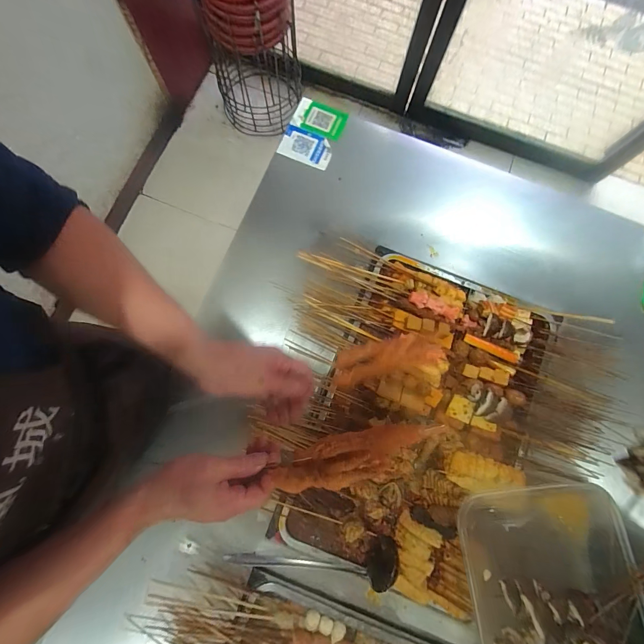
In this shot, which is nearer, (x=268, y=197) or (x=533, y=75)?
(x=268, y=197)

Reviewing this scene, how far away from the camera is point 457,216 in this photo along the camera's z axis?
1546 mm

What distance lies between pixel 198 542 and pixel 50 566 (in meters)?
0.339

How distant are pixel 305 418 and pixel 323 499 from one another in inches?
5.93

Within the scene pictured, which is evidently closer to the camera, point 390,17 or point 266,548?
point 266,548

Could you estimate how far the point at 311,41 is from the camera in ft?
6.891

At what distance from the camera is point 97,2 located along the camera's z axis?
3.333ft

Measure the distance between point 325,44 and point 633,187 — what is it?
197.1cm

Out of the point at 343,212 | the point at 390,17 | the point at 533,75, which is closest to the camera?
the point at 343,212

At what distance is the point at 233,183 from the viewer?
5.997 ft

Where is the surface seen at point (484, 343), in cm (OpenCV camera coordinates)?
(32.0, 4.2, 64.4)

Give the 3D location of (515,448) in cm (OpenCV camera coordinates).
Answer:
(37.2, 24.3, 63.1)

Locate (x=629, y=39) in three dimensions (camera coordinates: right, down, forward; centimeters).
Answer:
(108.0, -99.1, 115.3)

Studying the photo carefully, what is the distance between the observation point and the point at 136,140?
4.861 ft

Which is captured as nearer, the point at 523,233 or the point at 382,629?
the point at 382,629

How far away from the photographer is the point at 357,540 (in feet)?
1.943

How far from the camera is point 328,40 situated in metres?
2.060

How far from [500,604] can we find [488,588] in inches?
0.85

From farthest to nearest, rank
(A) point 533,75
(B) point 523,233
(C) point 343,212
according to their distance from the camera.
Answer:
(A) point 533,75 → (C) point 343,212 → (B) point 523,233

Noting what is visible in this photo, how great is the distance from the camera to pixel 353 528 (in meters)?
0.575

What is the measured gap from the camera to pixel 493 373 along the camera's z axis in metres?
0.633

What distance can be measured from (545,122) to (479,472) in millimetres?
2218

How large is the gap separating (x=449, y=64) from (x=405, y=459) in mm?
2320
